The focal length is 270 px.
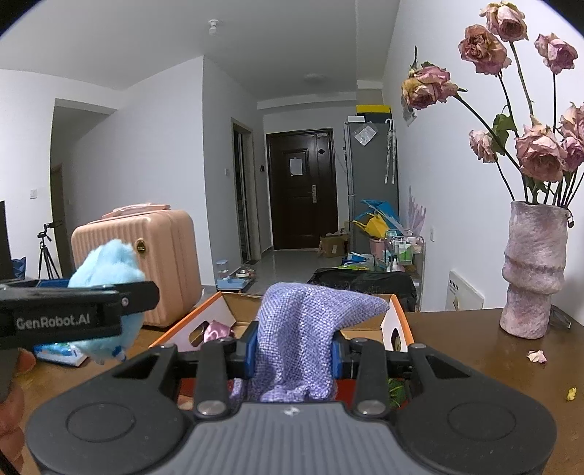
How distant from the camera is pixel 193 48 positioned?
206.6cm

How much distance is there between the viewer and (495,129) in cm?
26.3

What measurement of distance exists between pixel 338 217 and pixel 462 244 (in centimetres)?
359.3

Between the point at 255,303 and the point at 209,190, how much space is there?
2.51m

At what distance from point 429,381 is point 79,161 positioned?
4.48m

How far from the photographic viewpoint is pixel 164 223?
0.47 m

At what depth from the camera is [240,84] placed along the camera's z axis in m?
3.29

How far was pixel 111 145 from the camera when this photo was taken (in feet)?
8.81

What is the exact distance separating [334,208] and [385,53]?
2797 millimetres

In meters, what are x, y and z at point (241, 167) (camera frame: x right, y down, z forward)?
(-0.747, -1.404, 3.734)

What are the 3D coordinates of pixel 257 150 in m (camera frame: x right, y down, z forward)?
(-0.574, -1.835, 4.128)

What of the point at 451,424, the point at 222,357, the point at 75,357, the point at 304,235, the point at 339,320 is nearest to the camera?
the point at 451,424

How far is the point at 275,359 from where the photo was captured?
109 millimetres

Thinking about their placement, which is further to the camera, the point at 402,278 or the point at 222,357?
the point at 402,278

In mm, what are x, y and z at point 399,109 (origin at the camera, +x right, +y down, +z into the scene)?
(1026, -1487, 2177)

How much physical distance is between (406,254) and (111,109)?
3.74 meters

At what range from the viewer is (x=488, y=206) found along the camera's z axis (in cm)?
84.3

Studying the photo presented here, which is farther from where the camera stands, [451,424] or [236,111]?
[236,111]

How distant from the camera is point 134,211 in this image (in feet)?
1.72

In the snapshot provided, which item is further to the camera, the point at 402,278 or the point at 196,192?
the point at 196,192

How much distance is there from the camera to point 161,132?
99.87 inches

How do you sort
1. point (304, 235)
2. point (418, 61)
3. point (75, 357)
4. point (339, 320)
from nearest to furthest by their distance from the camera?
1. point (339, 320)
2. point (75, 357)
3. point (418, 61)
4. point (304, 235)

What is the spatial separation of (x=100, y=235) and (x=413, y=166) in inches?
86.52
